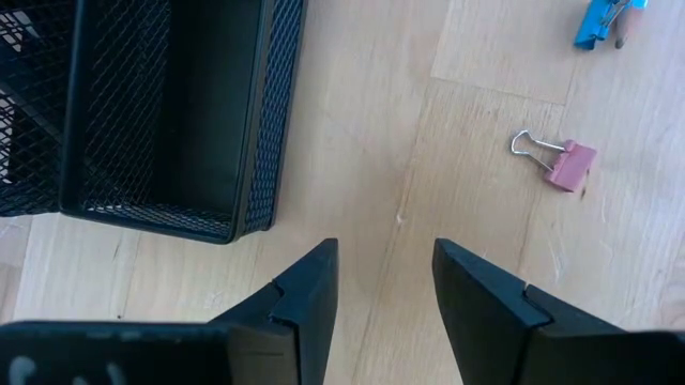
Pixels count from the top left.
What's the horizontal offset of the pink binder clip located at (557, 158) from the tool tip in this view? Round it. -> Estimate: 6 centimetres to the right.
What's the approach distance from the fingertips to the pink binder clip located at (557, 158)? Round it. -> Roughly 2 centimetres ahead of the tips.
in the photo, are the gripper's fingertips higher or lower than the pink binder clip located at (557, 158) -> The gripper's fingertips are lower in the photo.
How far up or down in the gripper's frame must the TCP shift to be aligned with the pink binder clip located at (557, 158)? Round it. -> Move 3 centimetres up.
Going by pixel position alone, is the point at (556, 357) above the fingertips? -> No.
